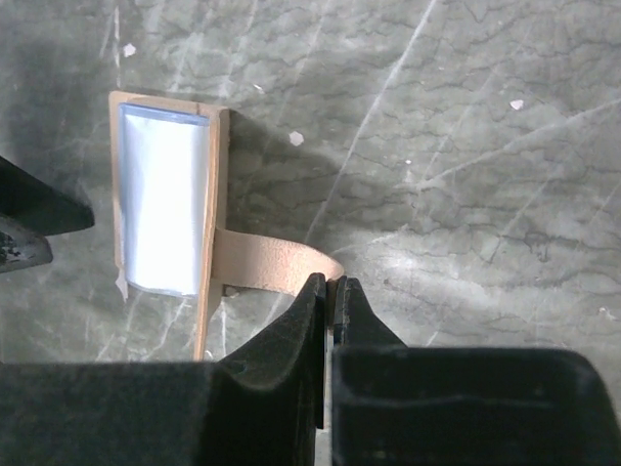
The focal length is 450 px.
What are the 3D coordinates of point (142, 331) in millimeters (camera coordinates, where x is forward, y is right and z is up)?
(297, -107, -63)

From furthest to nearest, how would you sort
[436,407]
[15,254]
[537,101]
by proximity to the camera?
[15,254] > [537,101] > [436,407]

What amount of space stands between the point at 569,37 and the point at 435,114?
5.4cm

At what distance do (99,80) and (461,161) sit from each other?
0.210 metres

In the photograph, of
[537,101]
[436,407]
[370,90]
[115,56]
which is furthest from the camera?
[115,56]

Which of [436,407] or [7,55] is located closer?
[436,407]

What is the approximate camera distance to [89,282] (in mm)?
312

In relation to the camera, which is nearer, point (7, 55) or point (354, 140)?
point (354, 140)

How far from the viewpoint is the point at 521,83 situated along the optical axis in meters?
0.159

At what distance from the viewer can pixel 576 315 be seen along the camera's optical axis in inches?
6.57

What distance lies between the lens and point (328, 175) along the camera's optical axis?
207 mm

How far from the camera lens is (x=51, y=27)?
274mm

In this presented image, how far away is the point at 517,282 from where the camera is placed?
17.5 cm

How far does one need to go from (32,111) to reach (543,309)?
319mm

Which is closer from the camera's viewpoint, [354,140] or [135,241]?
[354,140]

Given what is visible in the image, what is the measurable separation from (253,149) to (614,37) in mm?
158

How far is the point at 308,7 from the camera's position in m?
0.194

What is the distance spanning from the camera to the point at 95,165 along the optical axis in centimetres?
28.2

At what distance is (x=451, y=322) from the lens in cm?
19.3

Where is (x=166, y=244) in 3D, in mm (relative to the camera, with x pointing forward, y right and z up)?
(238, -74, -6)

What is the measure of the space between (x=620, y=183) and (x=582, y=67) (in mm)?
44

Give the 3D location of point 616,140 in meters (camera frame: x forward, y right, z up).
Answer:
(0.147, 0.109, 0.033)

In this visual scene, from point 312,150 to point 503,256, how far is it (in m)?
0.097
